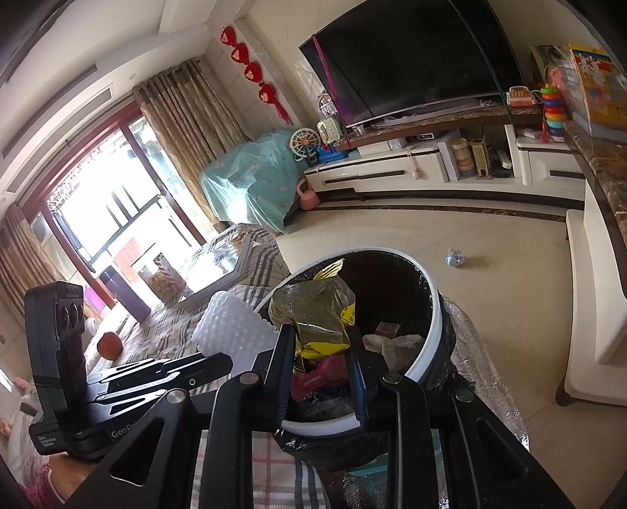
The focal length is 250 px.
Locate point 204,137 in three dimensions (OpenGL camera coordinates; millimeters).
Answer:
(-1217, 1332, -2343)

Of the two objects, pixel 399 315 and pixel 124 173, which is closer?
pixel 399 315

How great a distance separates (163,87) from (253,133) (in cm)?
129.0

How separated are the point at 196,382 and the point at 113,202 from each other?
428.5 centimetres

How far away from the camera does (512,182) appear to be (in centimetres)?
81.3

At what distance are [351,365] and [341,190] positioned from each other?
5.771 feet

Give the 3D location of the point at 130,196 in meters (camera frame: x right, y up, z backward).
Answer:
(-2.949, 0.982, -3.081)

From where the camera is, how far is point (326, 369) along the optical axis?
0.256 meters

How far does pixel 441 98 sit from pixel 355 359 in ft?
4.495

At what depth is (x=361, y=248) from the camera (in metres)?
0.270

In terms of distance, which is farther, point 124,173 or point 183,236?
point 183,236

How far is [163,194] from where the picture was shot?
2.329 meters

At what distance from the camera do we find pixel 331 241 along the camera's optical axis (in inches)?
58.48

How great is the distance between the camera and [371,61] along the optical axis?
104.1 cm

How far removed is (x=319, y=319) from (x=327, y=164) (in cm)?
175.2

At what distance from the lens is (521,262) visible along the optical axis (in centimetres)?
64.5

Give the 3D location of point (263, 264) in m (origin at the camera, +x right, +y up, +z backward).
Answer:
(-0.094, -0.018, -0.449)

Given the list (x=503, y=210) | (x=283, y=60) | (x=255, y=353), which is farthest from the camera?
(x=283, y=60)

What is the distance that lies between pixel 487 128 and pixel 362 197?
3.217 feet

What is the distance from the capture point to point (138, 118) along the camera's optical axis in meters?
1.957

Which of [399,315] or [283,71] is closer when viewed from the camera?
[399,315]

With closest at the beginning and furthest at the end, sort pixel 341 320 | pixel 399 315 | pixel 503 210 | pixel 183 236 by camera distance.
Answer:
1. pixel 341 320
2. pixel 399 315
3. pixel 503 210
4. pixel 183 236

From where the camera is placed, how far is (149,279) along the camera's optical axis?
0.548 meters
